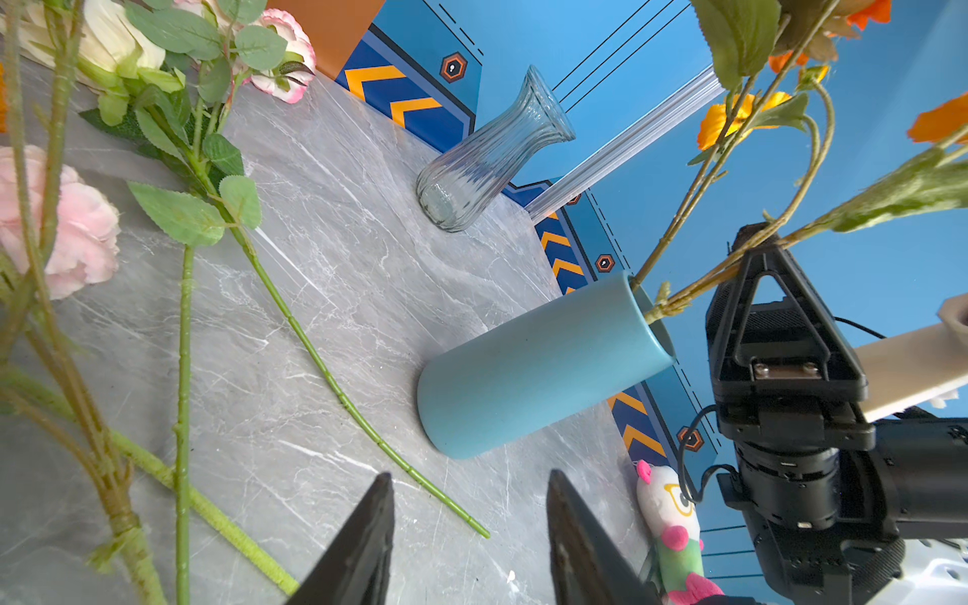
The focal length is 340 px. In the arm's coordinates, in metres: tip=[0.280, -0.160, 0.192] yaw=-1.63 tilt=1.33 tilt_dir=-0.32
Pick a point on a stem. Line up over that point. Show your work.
Stem: pixel (183, 500)
Spot straight below the gripper: (221, 565)
Gap right in the image ~ -0.033 m
Gap up in the image ~ 0.020 m
Image right, in the arm's axes = (cos(yaw), sin(yaw)) = (cos(-1.63), sin(-1.63)) = (-0.059, -0.998)
Image up, in the arm's axes = (-sin(yaw), cos(yaw)) = (0.998, -0.059)
Move = gap right * image right + gap up * image up = -0.033 * (-0.059, -0.998) + 0.020 * (0.998, -0.059) = (0.022, 0.032) m
New position = tip + move = (0.280, -0.160) + (0.022, 0.032) = (0.302, -0.128) m
Length of the move = sqrt(0.022**2 + 0.032**2) = 0.039 m
Lined up to begin with (within 0.02 m)? 0.039 >= 0.02, so no
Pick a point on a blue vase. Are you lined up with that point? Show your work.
Blue vase: pixel (569, 354)
Spot straight below the gripper: (221, 565)
Gap right in the image ~ 0.124 m
Gap up in the image ~ 0.111 m
Image right, in the arm's axes = (cos(yaw), sin(yaw)) = (cos(-1.63), sin(-1.63)) = (-0.059, -0.998)
Image up, in the arm's axes = (-sin(yaw), cos(yaw)) = (0.998, -0.059)
Move = gap right * image right + gap up * image up = 0.124 * (-0.059, -0.998) + 0.111 * (0.998, -0.059) = (0.103, -0.130) m
New position = tip + move = (0.280, -0.160) + (0.103, -0.130) = (0.383, -0.290) m
Length of the move = sqrt(0.103**2 + (-0.130)**2) = 0.166 m
Lined up (within 0.02 m)? 0.166 >= 0.02, so no
